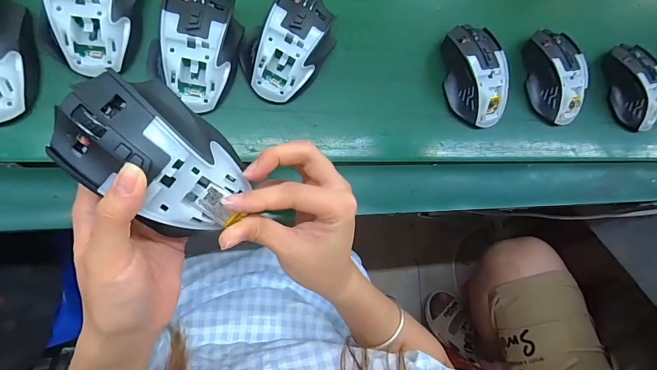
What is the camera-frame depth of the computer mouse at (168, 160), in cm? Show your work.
Edges: (64, 98), (230, 217)
Physical size parallel to the image plane: about 12.0 cm
Apparent size = sqrt((230 - 64)^2 + (217 - 98)^2) = 204 px
Focal length: about 350 px
Distance from the camera = focal length * physical size / apparent size = 350 * 12.0 / 204 = 20.6 cm
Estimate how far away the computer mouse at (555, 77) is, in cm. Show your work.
Edges: (548, 29), (559, 125)
Physical size parallel to the image plane: about 11.7 cm
Apparent size = sqrt((559 - 548)^2 + (125 - 29)^2) = 97 px
Distance from the camera = focal length * physical size / apparent size = 350 * 11.7 / 97 = 42.2 cm
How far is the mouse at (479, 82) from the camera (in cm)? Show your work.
Edges: (470, 25), (477, 127)
Physical size parallel to the image plane: about 11.4 cm
Apparent size = sqrt((477 - 470)^2 + (127 - 25)^2) = 102 px
Distance from the camera = focal length * physical size / apparent size = 350 * 11.4 / 102 = 39.1 cm
